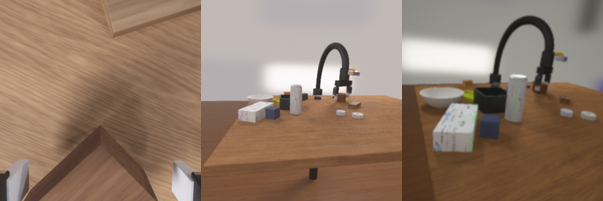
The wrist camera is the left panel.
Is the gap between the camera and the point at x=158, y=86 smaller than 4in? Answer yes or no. No.
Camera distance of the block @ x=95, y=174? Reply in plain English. Roughly 5.0in from the viewpoint.
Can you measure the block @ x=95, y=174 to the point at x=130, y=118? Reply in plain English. I'd say 2.4in.
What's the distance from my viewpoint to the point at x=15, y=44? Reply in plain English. That's 6.7in.
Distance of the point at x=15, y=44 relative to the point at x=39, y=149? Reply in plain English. They're about 3.4in apart.
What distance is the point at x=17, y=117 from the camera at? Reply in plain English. Estimated at 6.9in.
